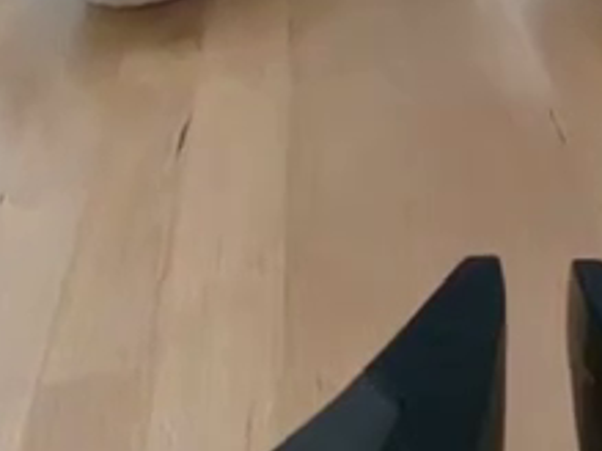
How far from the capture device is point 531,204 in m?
0.314

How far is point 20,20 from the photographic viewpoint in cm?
55.5

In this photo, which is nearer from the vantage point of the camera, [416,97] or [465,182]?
[465,182]

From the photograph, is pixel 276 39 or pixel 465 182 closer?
pixel 465 182

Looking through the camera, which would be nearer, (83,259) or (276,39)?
(83,259)

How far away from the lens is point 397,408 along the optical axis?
0.069m

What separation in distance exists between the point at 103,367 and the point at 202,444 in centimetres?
5.8

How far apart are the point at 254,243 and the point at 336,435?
0.945ft

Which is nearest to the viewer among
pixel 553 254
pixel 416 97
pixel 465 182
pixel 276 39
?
pixel 553 254

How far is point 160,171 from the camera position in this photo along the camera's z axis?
40.6 centimetres

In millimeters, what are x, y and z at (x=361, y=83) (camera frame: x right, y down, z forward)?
(28, -64, 397)

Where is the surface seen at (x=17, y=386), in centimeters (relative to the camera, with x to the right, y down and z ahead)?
(-9.9, 5.7, 34.6)

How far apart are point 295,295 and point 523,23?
0.547 ft

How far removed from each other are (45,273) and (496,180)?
187 mm

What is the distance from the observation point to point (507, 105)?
354 mm

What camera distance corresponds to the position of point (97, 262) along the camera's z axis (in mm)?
378

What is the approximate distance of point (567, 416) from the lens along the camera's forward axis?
255 millimetres

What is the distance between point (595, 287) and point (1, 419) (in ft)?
0.940

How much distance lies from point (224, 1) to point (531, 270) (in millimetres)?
269

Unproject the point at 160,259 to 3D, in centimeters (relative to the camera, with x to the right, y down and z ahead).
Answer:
(-5.3, 1.3, 36.6)

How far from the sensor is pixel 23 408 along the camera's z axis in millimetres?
337

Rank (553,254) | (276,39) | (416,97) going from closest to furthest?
(553,254)
(416,97)
(276,39)

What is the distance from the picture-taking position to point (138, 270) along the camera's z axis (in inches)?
14.38
